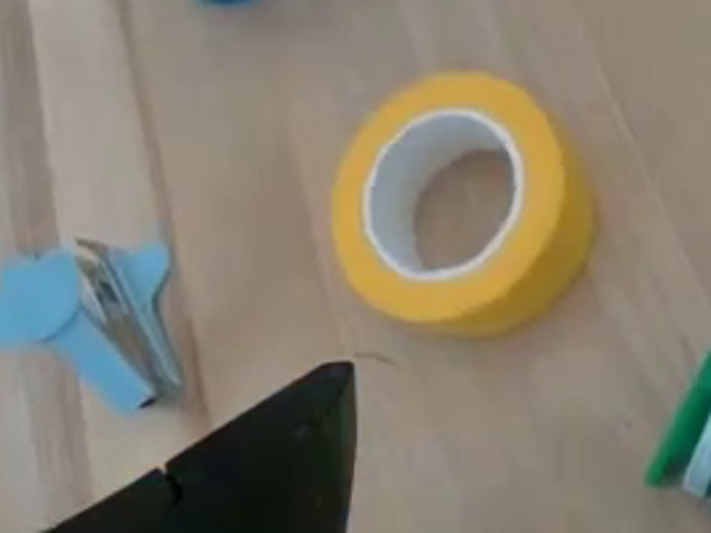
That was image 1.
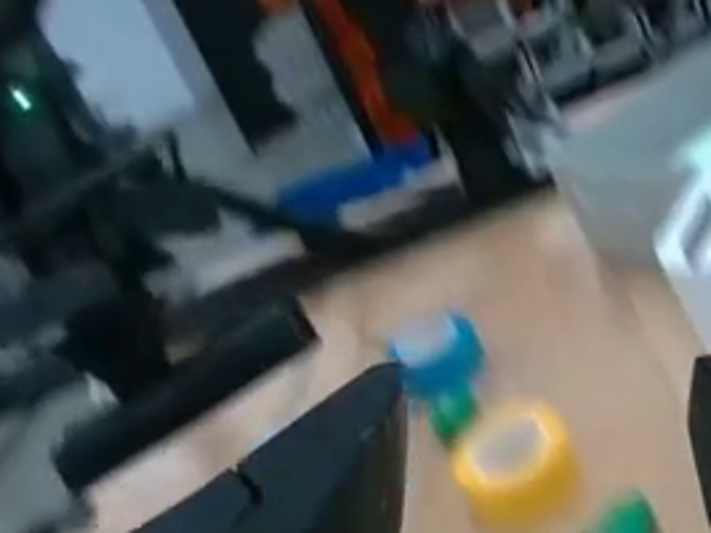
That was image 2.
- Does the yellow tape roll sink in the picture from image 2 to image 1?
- No.
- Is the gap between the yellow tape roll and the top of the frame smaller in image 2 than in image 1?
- No.
